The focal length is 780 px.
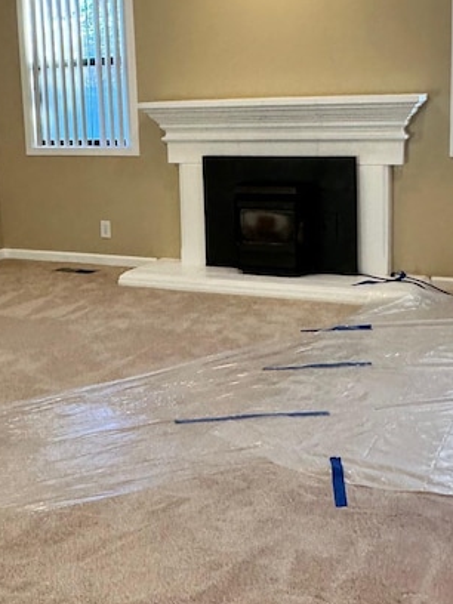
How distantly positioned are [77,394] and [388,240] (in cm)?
231

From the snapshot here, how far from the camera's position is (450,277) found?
4.77 meters

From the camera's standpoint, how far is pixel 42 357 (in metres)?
3.80

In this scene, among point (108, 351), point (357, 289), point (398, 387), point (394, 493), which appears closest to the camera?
point (394, 493)

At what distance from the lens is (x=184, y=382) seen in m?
3.40

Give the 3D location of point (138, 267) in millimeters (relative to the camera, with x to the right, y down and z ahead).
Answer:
(-612, -250, 5456)

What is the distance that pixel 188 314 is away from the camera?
4.43 metres

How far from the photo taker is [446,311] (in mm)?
4226

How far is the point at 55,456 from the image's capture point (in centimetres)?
277

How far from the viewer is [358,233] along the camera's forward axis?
190 inches

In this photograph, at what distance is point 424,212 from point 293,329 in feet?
4.10

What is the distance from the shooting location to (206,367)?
3553 millimetres

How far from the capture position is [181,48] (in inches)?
200

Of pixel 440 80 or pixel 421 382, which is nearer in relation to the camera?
pixel 421 382

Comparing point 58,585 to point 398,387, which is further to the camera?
point 398,387

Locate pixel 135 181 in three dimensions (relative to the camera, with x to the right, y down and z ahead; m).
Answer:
(-0.65, -0.86, 5.49)

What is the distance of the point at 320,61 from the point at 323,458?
9.40ft

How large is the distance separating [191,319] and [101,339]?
1.80 ft

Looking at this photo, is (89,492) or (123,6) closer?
(89,492)

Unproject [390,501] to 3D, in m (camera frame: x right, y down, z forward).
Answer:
(0.49, 0.59, 2.47)

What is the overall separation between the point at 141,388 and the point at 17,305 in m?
1.70

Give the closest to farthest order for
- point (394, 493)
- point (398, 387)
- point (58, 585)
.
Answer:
point (58, 585) < point (394, 493) < point (398, 387)

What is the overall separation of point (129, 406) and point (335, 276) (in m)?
2.10
